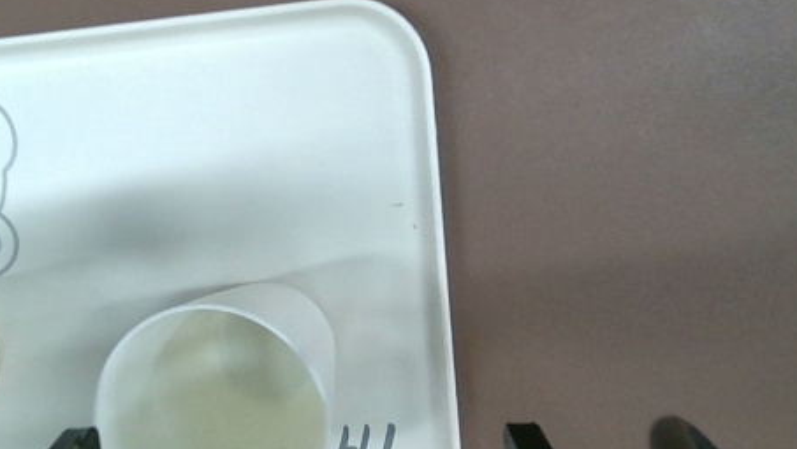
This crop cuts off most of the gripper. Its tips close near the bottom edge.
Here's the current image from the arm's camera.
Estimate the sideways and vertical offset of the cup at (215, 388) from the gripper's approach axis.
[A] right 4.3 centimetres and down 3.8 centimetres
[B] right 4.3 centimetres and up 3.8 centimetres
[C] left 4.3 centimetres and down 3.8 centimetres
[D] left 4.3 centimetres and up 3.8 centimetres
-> [C]
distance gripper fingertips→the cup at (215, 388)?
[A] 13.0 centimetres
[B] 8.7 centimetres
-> [A]
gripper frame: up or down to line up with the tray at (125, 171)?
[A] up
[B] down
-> [A]
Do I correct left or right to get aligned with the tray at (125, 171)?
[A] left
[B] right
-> [A]
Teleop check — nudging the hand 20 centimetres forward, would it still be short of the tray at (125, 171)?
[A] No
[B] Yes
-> [A]
